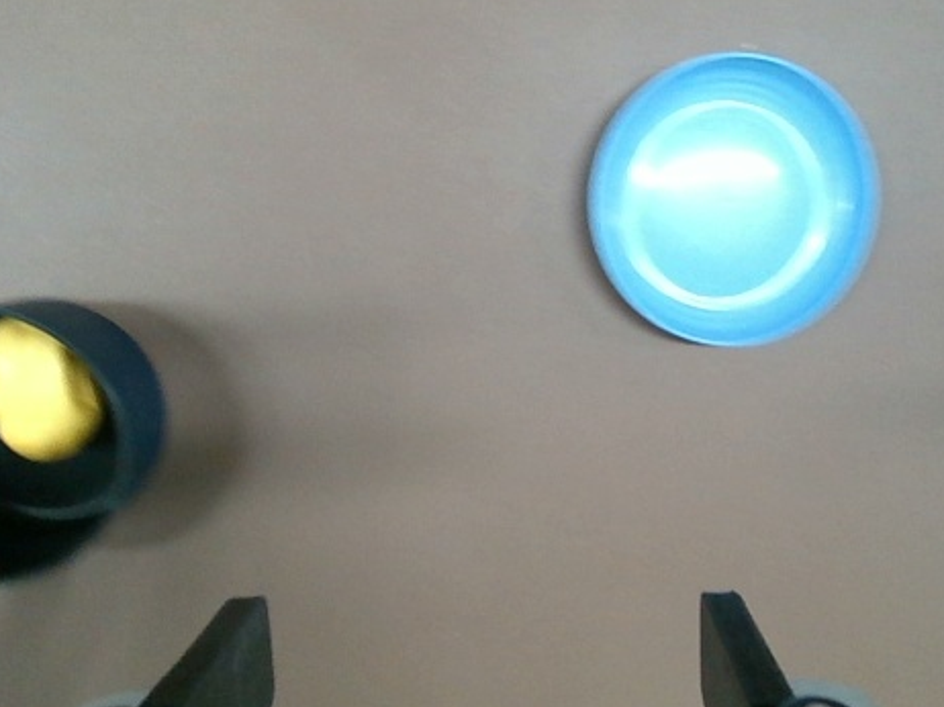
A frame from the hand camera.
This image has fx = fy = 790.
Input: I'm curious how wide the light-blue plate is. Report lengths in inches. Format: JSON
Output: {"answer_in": 7.9}
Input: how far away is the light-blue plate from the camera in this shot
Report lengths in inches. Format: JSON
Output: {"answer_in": 21.7}
